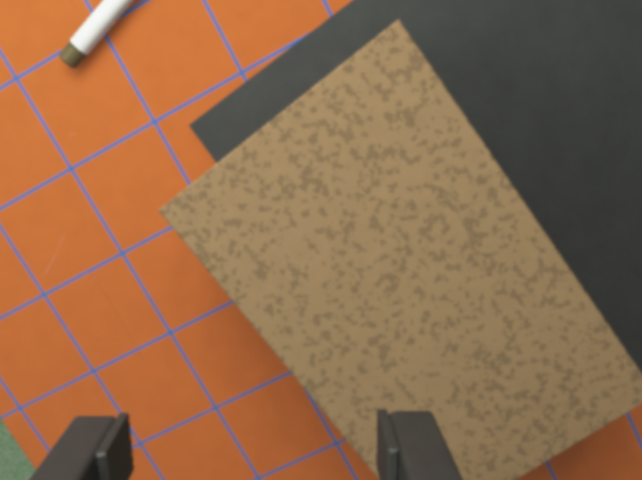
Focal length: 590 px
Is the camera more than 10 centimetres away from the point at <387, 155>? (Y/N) Y.
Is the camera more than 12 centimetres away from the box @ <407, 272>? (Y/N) Y.
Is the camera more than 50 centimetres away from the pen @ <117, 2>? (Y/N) N.
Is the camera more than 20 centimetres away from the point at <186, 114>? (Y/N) Y.
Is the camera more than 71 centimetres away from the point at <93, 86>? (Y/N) N.
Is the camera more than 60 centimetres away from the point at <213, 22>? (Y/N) N.
